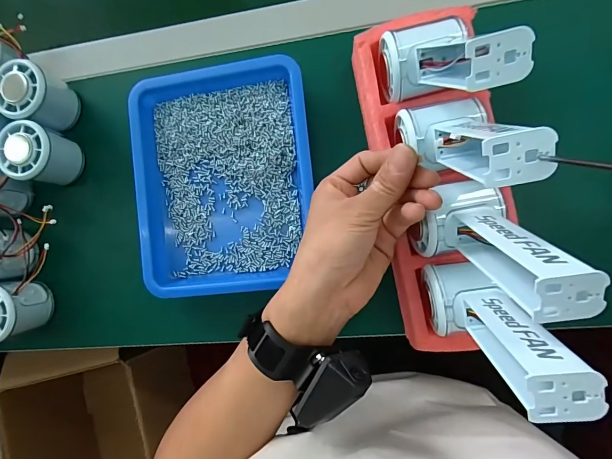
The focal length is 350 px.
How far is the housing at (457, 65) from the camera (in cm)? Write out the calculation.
Edges: (382, 57), (536, 37)
Physical span: about 10.6 cm
Span in pixels = sqrt((536 - 382)^2 + (57 - 37)^2) = 155 px
Distance = focal length * physical span / span in pixels = 350 * 10.6 / 155 = 23.9 cm
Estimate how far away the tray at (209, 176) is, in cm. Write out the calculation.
Edges: (220, 65), (220, 294)
Physical span: about 22.7 cm
Span in pixels = 294 - 65 = 229 px
Distance = focal length * physical span / span in pixels = 350 * 22.7 / 229 = 34.7 cm
